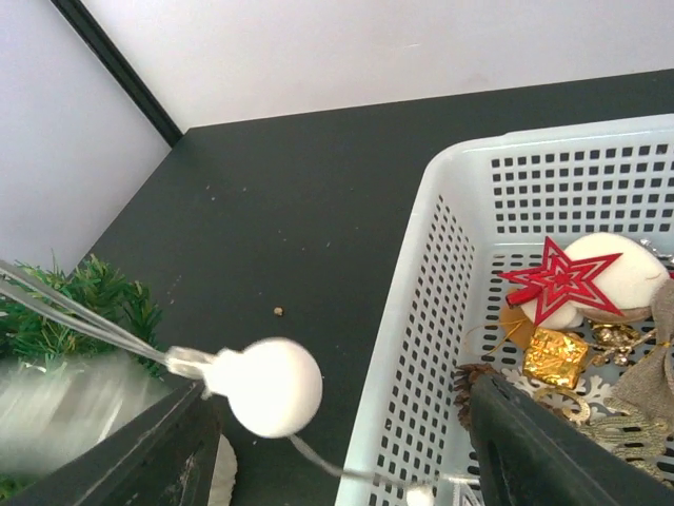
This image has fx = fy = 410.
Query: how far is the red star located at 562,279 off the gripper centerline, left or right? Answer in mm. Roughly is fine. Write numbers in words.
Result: One hundred seventy-six millimetres to the right
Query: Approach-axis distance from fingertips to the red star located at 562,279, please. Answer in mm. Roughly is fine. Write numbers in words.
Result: Two hundred fifteen millimetres
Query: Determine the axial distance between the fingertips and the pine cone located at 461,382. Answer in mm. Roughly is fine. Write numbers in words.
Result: One hundred fifty-seven millimetres
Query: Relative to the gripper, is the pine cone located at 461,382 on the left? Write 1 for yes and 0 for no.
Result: 0
